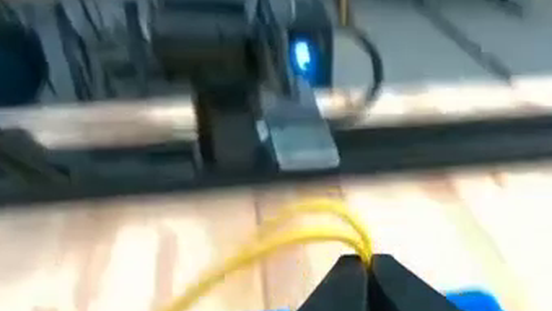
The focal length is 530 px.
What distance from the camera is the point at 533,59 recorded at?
9.933ft

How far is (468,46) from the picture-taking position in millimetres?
3207

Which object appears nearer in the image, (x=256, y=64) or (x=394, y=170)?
(x=256, y=64)

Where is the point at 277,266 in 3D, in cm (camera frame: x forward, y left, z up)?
(34.9, -0.2, -7.4)

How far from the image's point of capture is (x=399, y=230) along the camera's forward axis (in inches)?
14.75

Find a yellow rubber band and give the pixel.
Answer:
[258,251]

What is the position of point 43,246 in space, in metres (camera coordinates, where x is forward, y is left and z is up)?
(0.381, 0.161, -0.064)

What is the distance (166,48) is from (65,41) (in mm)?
1166

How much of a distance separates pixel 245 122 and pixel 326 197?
0.086 metres

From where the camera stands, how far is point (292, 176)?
0.431 meters

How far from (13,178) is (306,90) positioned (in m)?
0.270

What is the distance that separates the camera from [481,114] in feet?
1.658

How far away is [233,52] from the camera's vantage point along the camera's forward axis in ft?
1.205

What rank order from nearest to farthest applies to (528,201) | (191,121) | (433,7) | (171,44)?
(171,44) < (528,201) < (191,121) < (433,7)

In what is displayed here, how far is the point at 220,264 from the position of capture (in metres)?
0.352

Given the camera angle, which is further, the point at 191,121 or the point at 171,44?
the point at 191,121

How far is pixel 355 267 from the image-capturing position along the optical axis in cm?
9.6

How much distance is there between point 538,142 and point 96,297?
376 millimetres
